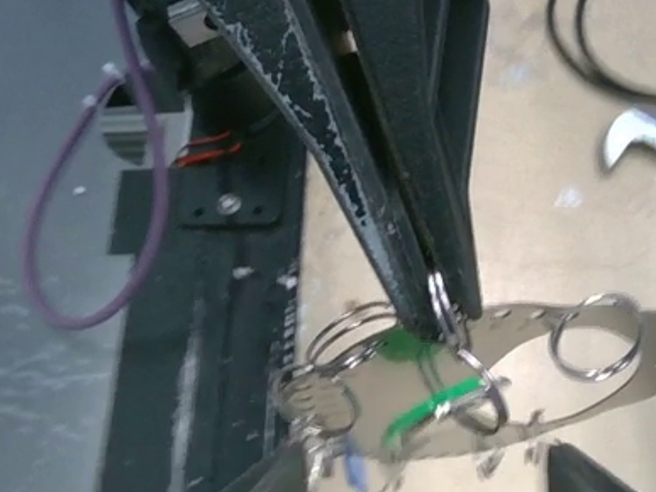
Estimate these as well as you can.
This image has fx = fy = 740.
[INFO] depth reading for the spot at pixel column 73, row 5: 627 millimetres
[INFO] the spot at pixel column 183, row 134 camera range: 541 millimetres
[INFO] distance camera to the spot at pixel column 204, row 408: 460 millimetres
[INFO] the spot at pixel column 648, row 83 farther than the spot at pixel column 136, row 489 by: 73 millimetres
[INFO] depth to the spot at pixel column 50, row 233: 534 millimetres
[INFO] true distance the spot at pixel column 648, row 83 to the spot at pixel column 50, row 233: 433 millimetres
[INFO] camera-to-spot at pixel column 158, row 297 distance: 499 millimetres
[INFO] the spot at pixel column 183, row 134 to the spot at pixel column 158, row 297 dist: 119 millimetres
